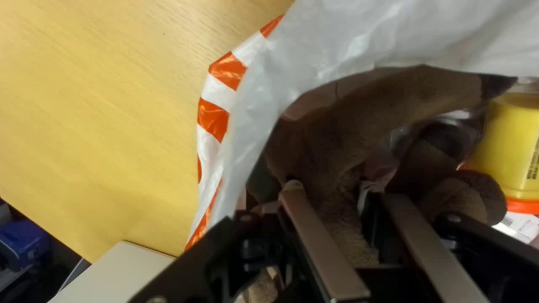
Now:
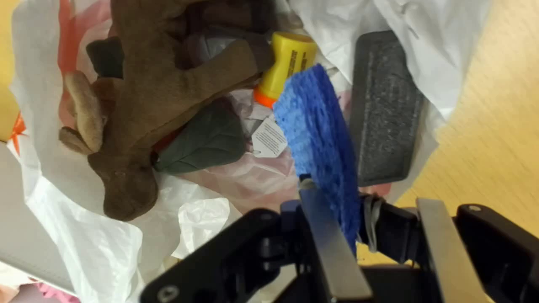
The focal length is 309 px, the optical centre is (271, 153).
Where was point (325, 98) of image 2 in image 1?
out of view
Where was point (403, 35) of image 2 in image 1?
out of view
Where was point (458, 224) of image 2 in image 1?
on the gripper
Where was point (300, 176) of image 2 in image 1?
moved
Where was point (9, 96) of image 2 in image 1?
[148, 205]
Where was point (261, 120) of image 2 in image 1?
hidden
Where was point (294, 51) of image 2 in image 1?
out of view
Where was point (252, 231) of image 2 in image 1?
on the gripper
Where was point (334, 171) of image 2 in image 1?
moved
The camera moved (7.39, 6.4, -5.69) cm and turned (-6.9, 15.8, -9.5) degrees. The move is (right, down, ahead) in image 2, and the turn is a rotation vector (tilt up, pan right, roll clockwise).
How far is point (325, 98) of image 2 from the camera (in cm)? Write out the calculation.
Same point in image 1: out of view, so can't triangulate
Estimated depth ≈ 14.4 cm
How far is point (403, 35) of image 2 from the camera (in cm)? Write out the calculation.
Same point in image 1: out of view, so can't triangulate
Estimated depth ≈ 20.7 cm
